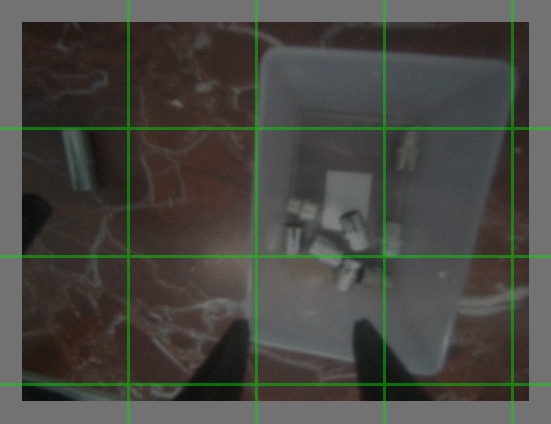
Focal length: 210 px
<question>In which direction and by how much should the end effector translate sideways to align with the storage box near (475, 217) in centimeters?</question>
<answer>right 8.1 centimetres</answer>
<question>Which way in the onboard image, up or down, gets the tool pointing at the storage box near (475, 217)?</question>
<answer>up</answer>
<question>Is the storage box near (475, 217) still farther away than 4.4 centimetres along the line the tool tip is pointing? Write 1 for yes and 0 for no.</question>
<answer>0</answer>
